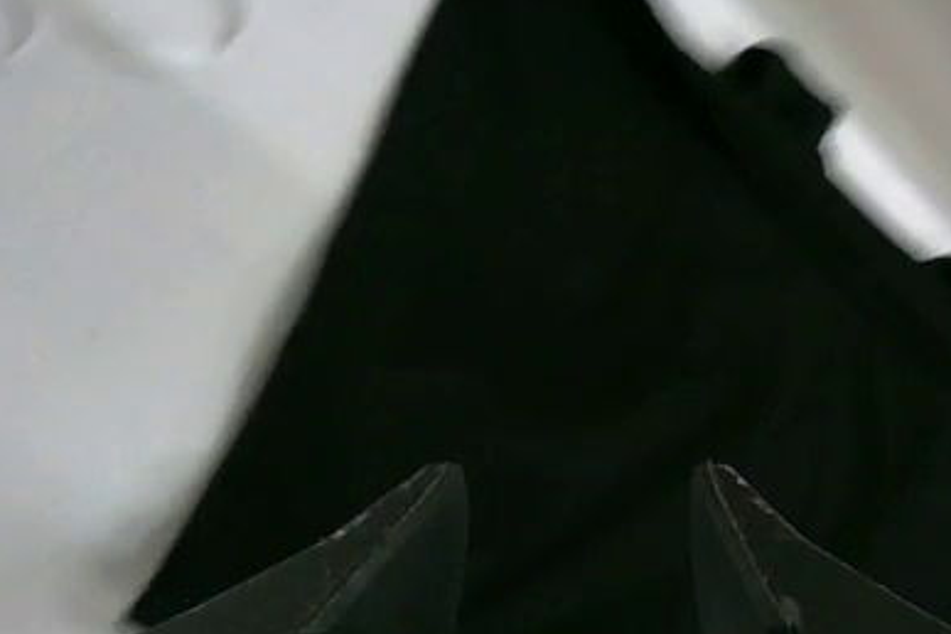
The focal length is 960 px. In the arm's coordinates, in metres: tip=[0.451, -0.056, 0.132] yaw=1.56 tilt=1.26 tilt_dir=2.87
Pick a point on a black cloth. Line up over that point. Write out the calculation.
Black cloth: pixel (598, 281)
Spot straight below the gripper: (286, 553)
Offset right in the picture: about 0.095 m
Offset up in the picture: about 0.096 m
Picture right, in the arm's axes = (cos(yaw), sin(yaw)) = (cos(1.56), sin(1.56)) = (0.011, 1.000)
Picture up, in the arm's axes = (-sin(yaw), cos(yaw)) = (-1.000, 0.011)
Move = offset right * picture right + offset up * picture up = 0.095 * (0.011, 1.000) + 0.096 * (-1.000, 0.011) = (-0.095, 0.096) m
Goal = tip + move = (0.451, -0.056) + (-0.095, 0.096) = (0.356, 0.040) m
Length of the move = sqrt((-0.095)^2 + 0.096^2) = 0.135 m
Lined up to begin with (within 0.02 m)? 0.135 >= 0.02, so no
